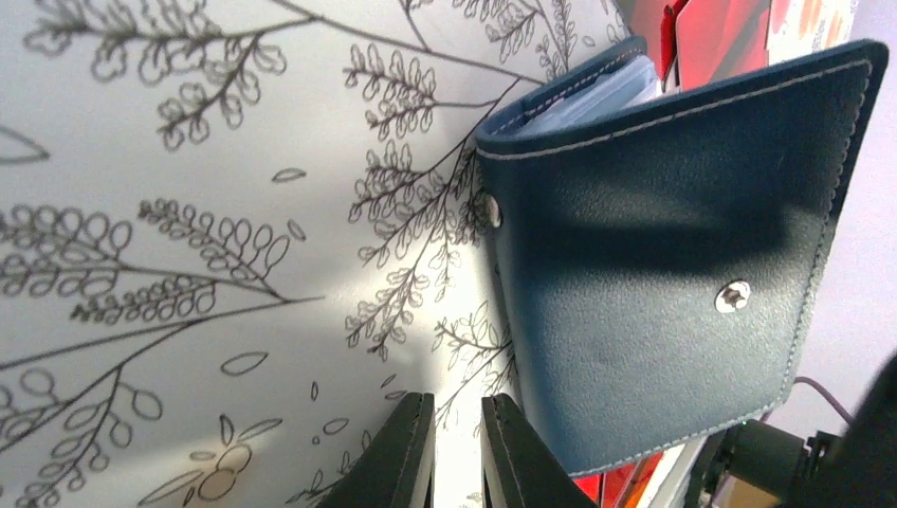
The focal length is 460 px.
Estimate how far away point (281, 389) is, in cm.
7.1
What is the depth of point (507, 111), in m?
0.093
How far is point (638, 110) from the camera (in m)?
0.078
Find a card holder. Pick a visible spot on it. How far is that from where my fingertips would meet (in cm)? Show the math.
Where the fingertips would meet: at (459, 418), depth ≈ 9.5 cm
Card holder: at (667, 203), depth ≈ 8.7 cm
Ahead = object depth - fingertip depth = 8.7 - 9.5 = -0.8 cm
Right of the fingertips ≈ 3.9 cm
Down from the fingertips ≈ -4.4 cm
Straight-line distance = √(ahead² + right² + down²) = √((-0.8)² + 3.9² + (-4.4)²) = 5.9 cm
